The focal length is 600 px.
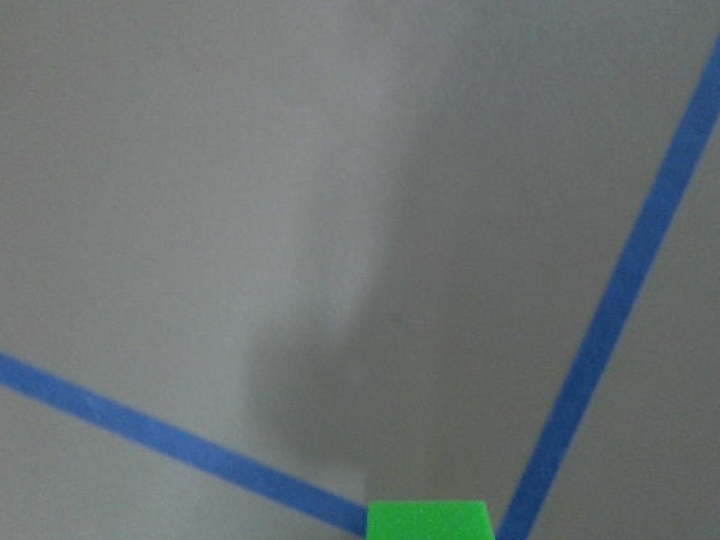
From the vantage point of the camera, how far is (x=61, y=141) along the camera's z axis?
0.630ft

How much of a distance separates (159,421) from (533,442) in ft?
0.399

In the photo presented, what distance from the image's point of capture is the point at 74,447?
0.200 metres

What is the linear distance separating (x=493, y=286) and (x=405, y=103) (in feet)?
0.206

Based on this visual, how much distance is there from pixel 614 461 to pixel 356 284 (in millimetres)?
100

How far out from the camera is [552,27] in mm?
178

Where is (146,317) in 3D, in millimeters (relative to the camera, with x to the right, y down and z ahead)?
(-69, 15, 195)

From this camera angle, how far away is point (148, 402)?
0.647 ft

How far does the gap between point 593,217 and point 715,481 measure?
9.4cm

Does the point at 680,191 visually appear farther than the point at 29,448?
No

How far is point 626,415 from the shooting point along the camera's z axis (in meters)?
0.187

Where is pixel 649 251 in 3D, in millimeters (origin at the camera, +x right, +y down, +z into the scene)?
(90, -6, 182)

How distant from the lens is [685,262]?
0.596 feet

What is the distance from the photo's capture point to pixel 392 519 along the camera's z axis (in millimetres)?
148

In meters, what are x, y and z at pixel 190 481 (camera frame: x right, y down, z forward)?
(-0.056, 0.070, 0.198)

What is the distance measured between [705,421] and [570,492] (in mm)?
48

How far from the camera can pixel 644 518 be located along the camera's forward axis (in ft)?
0.619

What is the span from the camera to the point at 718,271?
0.595 ft

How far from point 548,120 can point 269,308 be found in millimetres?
104
